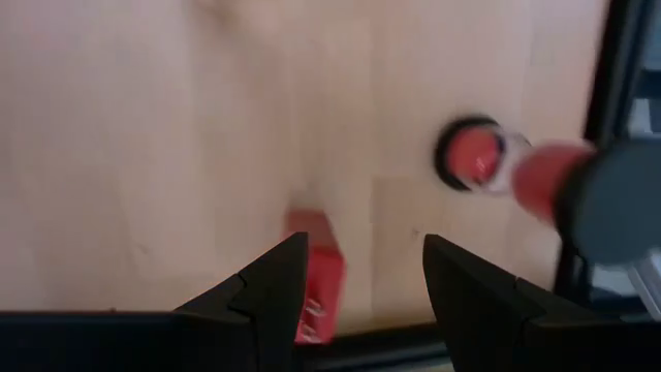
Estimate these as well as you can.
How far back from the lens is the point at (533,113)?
about 20.3cm

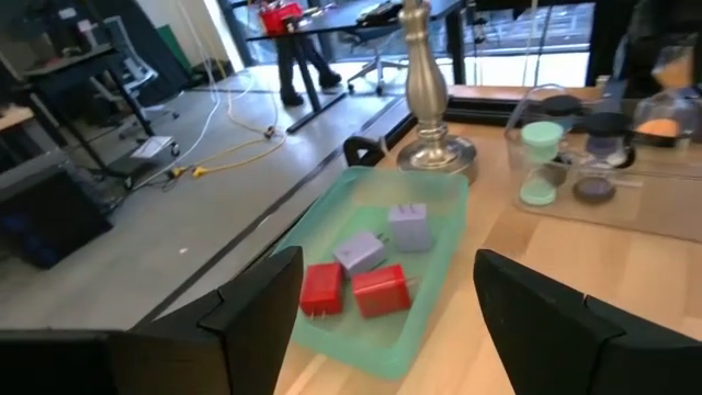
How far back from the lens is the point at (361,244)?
about 44.8cm

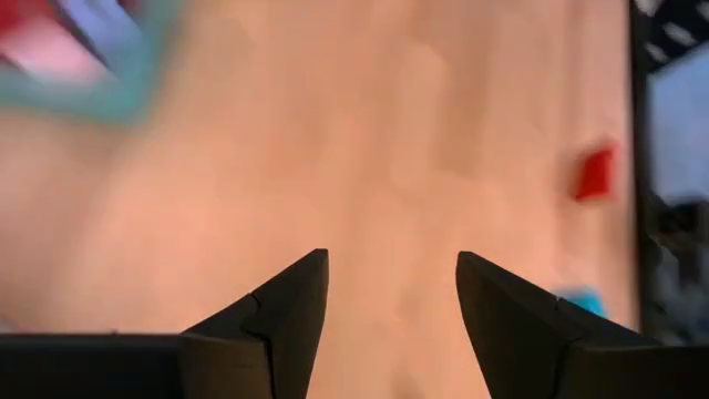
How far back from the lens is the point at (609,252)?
about 35.5cm

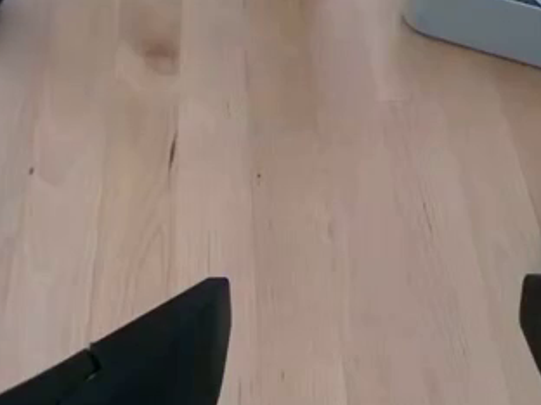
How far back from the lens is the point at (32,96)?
about 40.4cm

